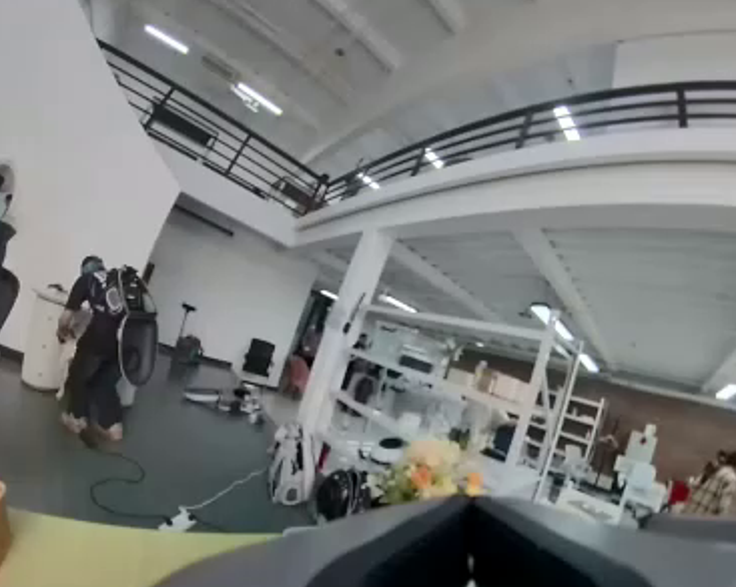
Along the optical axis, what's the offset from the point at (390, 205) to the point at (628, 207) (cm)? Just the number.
-179
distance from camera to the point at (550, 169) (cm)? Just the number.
172
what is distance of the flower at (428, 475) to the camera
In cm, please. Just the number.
45
